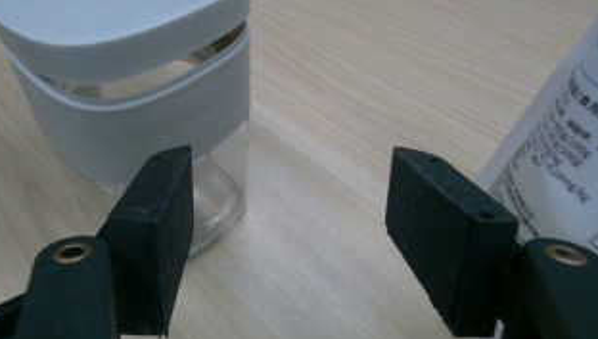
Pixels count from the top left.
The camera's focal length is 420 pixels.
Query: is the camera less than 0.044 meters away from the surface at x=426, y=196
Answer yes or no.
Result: no
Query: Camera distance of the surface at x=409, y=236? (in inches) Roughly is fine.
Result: 4 inches
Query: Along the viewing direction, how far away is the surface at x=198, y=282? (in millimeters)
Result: 187 millimeters
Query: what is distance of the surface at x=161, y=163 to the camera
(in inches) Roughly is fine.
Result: 3 inches
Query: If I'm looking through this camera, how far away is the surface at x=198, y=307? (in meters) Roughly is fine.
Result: 0.18 meters
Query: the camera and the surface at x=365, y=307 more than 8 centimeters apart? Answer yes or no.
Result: yes
